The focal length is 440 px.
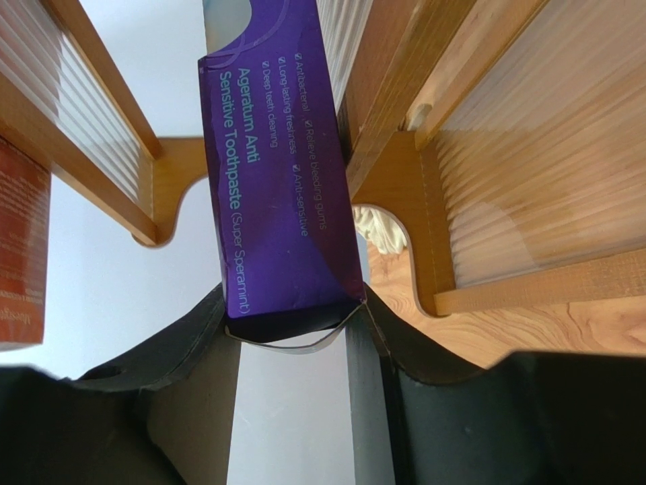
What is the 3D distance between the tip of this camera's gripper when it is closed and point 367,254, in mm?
647

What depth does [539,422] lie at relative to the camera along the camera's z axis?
0.112 feet

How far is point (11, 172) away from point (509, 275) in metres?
0.320

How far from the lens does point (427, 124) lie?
0.436m

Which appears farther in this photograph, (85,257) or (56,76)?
(85,257)

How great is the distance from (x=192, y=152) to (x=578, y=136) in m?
0.320

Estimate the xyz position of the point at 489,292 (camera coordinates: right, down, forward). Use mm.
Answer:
(121, 36, 325)

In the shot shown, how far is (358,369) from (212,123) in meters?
0.075

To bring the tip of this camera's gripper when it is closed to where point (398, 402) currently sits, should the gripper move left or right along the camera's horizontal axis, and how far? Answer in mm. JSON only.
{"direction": "right", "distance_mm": 22}

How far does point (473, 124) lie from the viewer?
0.374 metres

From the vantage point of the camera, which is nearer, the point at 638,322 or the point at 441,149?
the point at 638,322

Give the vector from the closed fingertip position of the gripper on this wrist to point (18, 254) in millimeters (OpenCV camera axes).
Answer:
(-123, -11, 32)

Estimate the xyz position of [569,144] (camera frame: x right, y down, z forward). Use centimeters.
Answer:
(14.5, -5.8, 26.5)

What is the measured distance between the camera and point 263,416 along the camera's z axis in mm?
782

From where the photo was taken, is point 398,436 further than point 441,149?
No

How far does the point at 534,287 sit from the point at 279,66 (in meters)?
0.217

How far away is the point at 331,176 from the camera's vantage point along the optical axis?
0.116 meters

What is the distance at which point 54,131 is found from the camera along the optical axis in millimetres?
206

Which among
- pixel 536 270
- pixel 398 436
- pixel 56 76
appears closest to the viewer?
pixel 398 436

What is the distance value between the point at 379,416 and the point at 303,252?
48 millimetres

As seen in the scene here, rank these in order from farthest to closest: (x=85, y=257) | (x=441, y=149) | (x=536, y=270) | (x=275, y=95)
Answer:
(x=85, y=257)
(x=441, y=149)
(x=536, y=270)
(x=275, y=95)

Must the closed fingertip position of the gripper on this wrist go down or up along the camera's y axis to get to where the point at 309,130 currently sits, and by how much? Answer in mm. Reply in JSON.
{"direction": "up", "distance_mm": 47}

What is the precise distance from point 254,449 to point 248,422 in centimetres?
4.9

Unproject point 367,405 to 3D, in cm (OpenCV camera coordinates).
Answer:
(0.9, 3.4, 9.1)

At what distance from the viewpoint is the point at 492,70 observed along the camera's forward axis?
34.2 centimetres

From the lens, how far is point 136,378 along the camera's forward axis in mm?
67

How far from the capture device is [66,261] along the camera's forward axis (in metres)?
0.772
